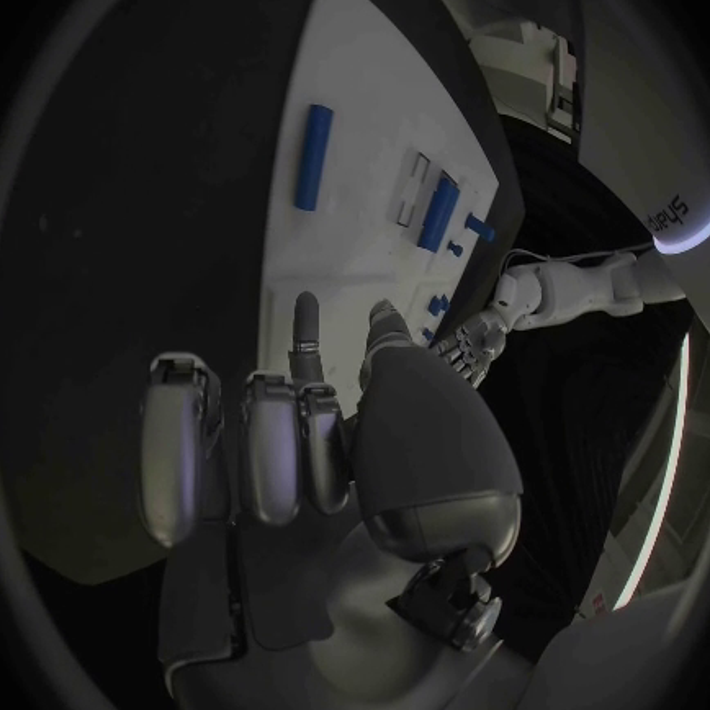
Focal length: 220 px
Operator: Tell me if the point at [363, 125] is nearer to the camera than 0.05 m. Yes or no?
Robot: No
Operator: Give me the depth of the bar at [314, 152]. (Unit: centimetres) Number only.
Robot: 10.4
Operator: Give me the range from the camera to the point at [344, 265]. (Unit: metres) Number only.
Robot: 0.182
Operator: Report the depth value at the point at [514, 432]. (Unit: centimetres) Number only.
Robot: 79.7
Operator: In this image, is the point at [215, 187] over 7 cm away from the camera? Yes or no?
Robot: Yes
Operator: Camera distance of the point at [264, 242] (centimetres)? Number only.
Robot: 13.1
